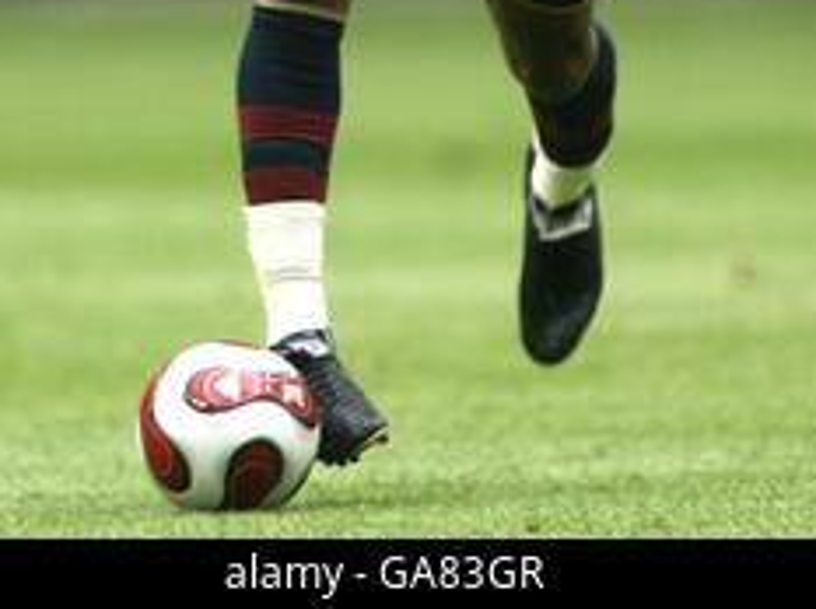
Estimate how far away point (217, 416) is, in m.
7.277
